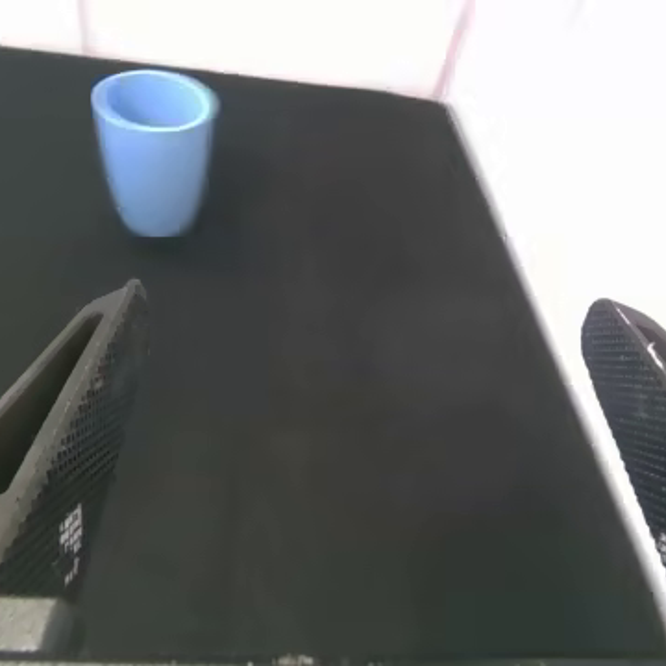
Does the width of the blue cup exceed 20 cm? no
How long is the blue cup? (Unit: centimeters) 11.8
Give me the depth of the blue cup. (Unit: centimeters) 44.5
